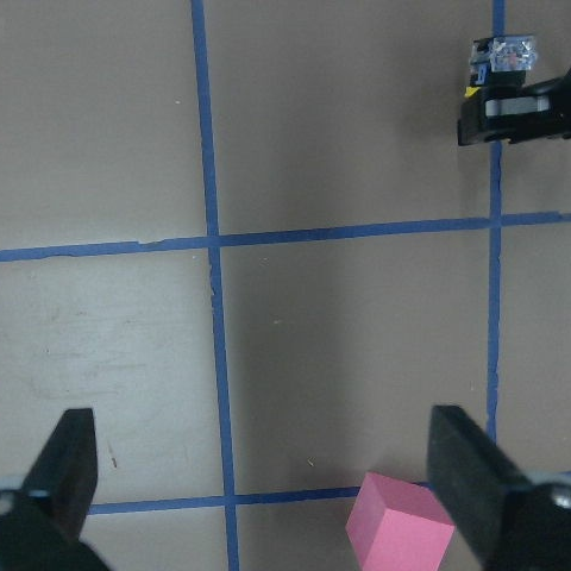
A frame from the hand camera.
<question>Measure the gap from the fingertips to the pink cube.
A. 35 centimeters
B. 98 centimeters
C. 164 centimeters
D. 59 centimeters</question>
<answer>A.</answer>
